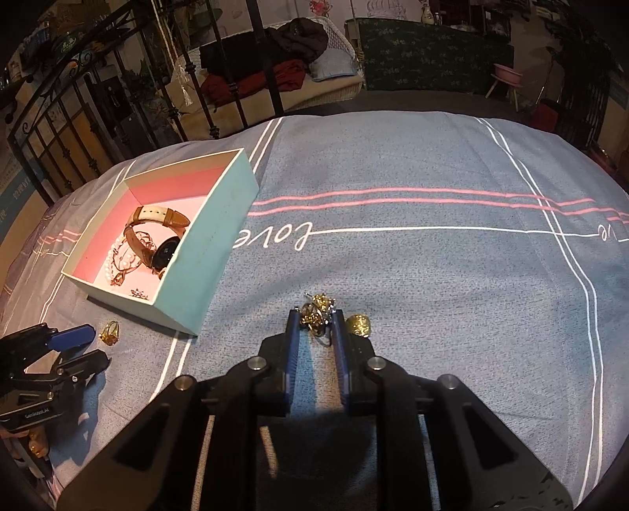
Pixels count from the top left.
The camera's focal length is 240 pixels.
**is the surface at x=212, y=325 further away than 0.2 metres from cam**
no

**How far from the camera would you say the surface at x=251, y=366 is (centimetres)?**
7.5 centimetres

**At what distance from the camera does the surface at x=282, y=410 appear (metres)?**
0.063 metres

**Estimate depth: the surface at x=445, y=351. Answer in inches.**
4.1 inches

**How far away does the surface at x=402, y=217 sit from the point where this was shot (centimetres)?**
16.4 centimetres

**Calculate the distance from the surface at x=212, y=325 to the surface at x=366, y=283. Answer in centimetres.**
9.7 centimetres

